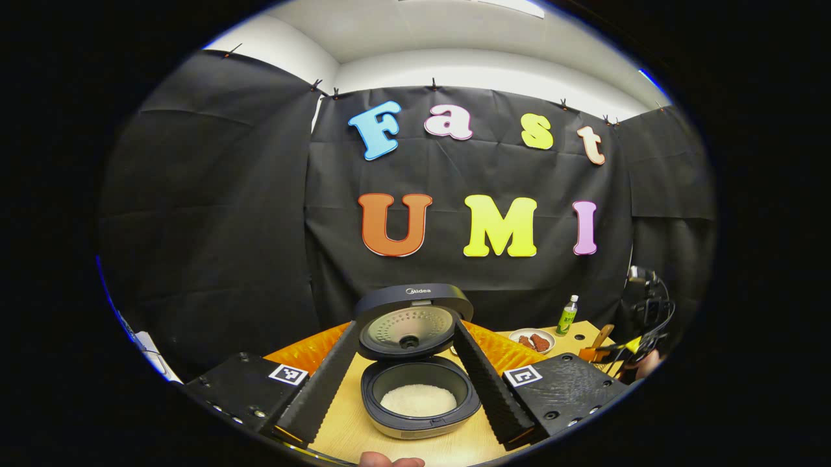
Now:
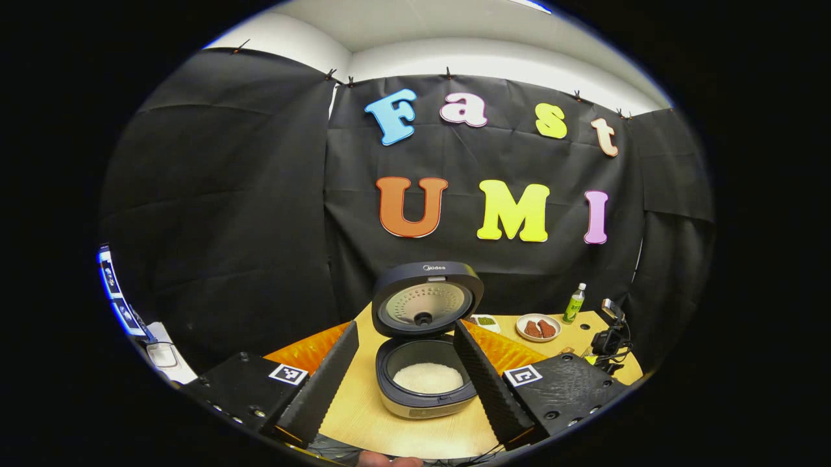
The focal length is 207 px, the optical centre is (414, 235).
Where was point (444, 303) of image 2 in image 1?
[431, 326]
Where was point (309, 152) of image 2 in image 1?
[291, 166]
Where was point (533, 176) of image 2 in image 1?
[520, 189]
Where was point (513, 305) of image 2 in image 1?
[504, 320]
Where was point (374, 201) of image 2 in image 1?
[357, 219]
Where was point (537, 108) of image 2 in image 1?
[523, 119]
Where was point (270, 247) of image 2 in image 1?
[250, 264]
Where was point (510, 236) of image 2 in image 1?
[498, 252]
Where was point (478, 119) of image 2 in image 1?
[463, 131]
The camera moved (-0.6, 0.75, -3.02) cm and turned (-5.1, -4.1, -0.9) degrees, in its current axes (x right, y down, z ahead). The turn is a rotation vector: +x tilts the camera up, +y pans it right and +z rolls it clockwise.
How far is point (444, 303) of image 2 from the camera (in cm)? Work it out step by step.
Match in image 1: (431, 326)
Lens distortion: too large to triangulate
Depth ≈ 41.7 cm
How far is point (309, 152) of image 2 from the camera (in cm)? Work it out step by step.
Match in image 1: (291, 166)
Lens distortion: too large to triangulate
Depth ≈ 78.2 cm
